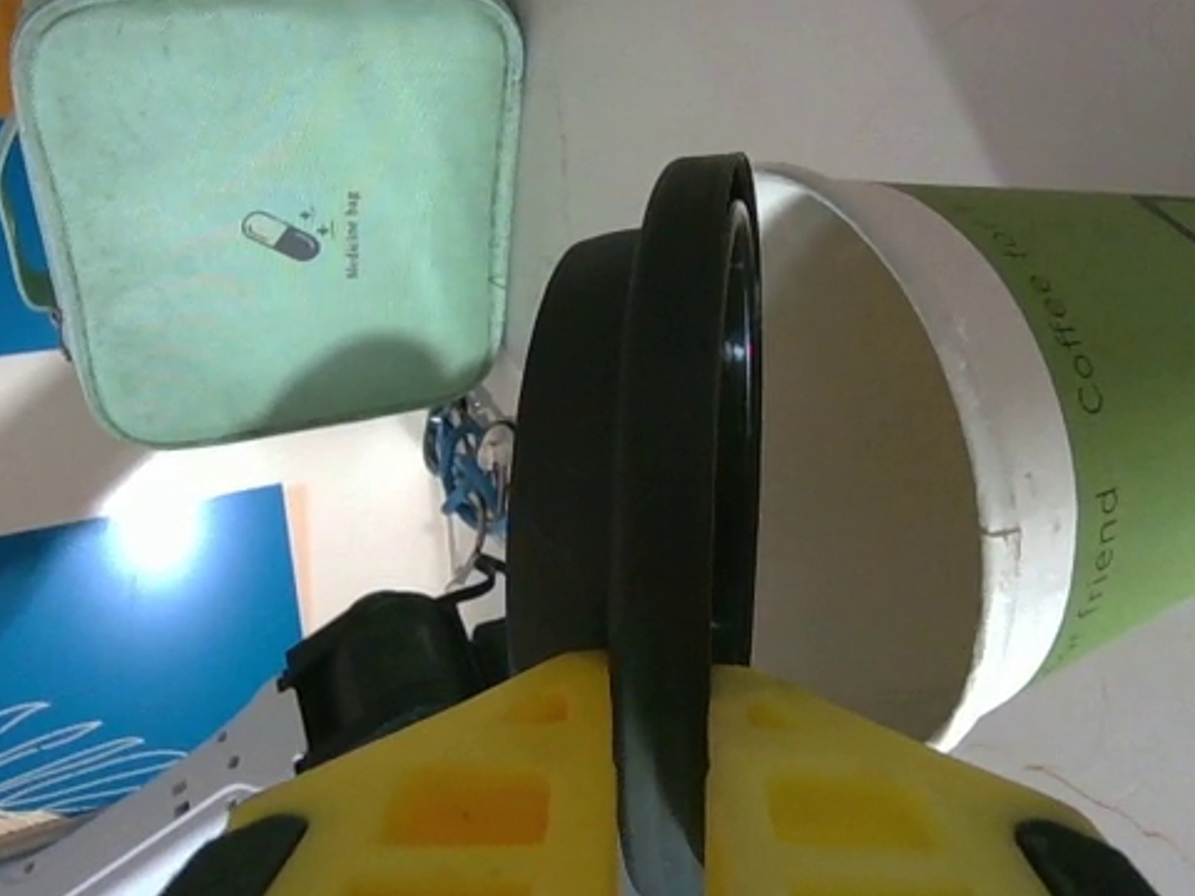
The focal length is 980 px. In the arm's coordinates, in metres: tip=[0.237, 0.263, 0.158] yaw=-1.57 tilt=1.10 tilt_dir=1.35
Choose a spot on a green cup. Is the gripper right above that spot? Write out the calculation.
Green cup: pixel (1153, 436)
Where the gripper would land: (1097, 575)
Error right in the image: about 0.000 m
Error up in the image: about 0.017 m
Image right, in the arm's axes = (cos(yaw), sin(yaw)) = (cos(-1.57), sin(-1.57)) = (0.001, -1.000)
Image up, in the arm's axes = (-sin(yaw), cos(yaw)) = (1.000, 0.001)
Move = error right * image right + error up * image up = 0.000 * (0.001, -1.000) + 0.017 * (1.000, 0.001) = (0.017, 0.000) m
Goal = tip + move = (0.237, 0.263) + (0.017, 0.000) = (0.254, 0.263) m
Length of the move = sqrt(0.017^2 + 0.000^2) = 0.017 m
Lined up (within 0.02 m)? 0.017 < 0.02, so yes
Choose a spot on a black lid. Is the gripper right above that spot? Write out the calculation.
Black lid: pixel (683, 484)
Where the gripper would land: (1097, 575)
Error right in the image: about 0.006 m, ignoring height (the point only appears left of the landing spot because of the viewpoint)
Error up in the image: about 0.026 m
Image right, in the arm's axes = (cos(yaw), sin(yaw)) = (cos(-1.57), sin(-1.57)) = (0.001, -1.000)
Image up, in the arm's axes = (-sin(yaw), cos(yaw)) = (1.000, 0.001)
Move = error right * image right + error up * image up = 0.006 * (0.001, -1.000) + 0.026 * (1.000, 0.001) = (0.026, -0.006) m
Goal = tip + move = (0.237, 0.263) + (0.026, -0.006) = (0.263, 0.257) m
Length of the move = sqrt(0.026^2 + (-0.006)^2) = 0.027 m
Lined up (within 0.02 m)? 0.027 >= 0.02, so no
